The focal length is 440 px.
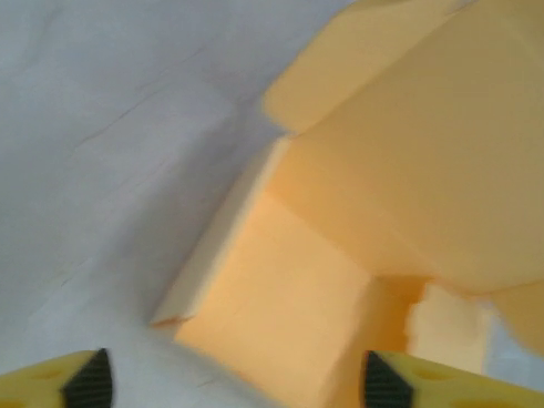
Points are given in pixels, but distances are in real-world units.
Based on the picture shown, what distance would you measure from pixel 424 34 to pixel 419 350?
157mm

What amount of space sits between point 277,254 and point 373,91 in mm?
105

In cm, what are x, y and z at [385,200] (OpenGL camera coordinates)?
(5.5, 0.2, -21.7)

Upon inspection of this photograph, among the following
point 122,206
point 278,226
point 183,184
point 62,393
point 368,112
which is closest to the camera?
point 62,393

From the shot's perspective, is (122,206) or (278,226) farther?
(278,226)

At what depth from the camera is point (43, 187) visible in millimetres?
186

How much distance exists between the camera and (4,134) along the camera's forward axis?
18.3 cm

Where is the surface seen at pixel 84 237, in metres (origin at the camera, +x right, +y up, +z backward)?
(-0.084, -0.015, -0.189)

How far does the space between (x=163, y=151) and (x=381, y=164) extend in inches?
4.24

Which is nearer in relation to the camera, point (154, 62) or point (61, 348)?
point (61, 348)

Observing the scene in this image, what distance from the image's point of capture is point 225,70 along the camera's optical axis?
26.0 cm

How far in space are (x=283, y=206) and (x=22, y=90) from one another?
146 mm

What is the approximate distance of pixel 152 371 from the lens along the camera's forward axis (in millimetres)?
188

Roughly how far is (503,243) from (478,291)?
4.3 cm

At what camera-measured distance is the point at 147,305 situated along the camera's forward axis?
19.5 centimetres

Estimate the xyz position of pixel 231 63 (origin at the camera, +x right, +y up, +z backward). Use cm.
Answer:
(-2.5, 8.5, -26.3)

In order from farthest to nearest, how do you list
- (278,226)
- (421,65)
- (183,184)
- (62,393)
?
1. (278,226)
2. (183,184)
3. (421,65)
4. (62,393)

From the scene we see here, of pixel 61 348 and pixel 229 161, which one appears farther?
pixel 229 161

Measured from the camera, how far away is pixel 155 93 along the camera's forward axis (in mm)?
230

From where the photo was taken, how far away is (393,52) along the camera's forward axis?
15.5cm

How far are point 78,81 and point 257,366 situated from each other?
16.7 centimetres

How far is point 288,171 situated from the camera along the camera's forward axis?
227 millimetres

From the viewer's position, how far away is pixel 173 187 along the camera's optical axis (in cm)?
21.9
